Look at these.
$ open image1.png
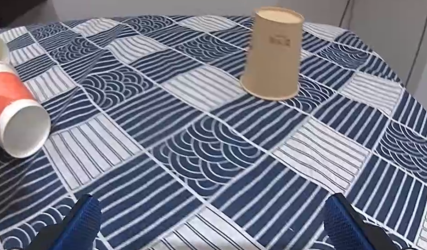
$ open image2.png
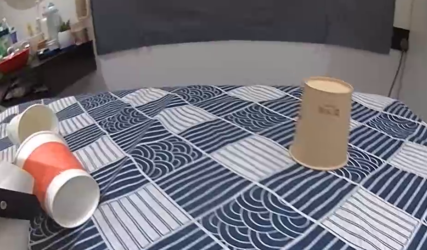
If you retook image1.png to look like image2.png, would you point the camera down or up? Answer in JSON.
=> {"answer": "up"}
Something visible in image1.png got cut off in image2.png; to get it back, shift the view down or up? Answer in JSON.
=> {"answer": "down"}
